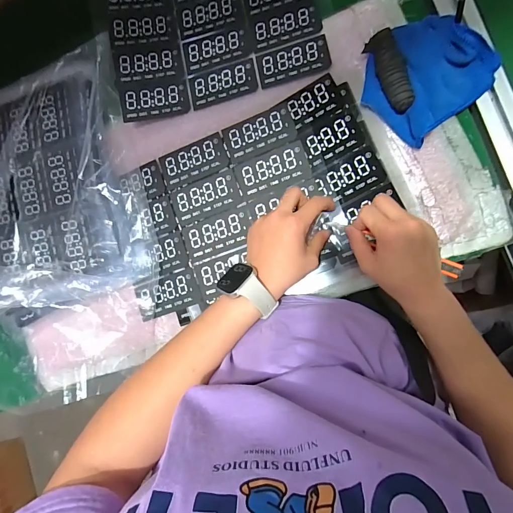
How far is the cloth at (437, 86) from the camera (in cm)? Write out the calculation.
Opposite edges: (474, 30), (388, 127)
Actual size: about 15.0 cm
Apparent size = sqrt((474 - 388)^2 + (127 - 30)^2) = 130 px
Focal length: about 330 px
Distance = focal length * actual size / apparent size = 330 * 15.0 / 130 = 38.1 cm
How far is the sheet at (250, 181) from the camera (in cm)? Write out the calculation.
Opposite edges: (149, 294), (388, 175)
Actual size: about 34.6 cm
Apparent size = sqrt((388 - 149)^2 + (294 - 175)^2) = 267 px
Distance = focal length * actual size / apparent size = 330 * 34.6 / 267 = 42.8 cm
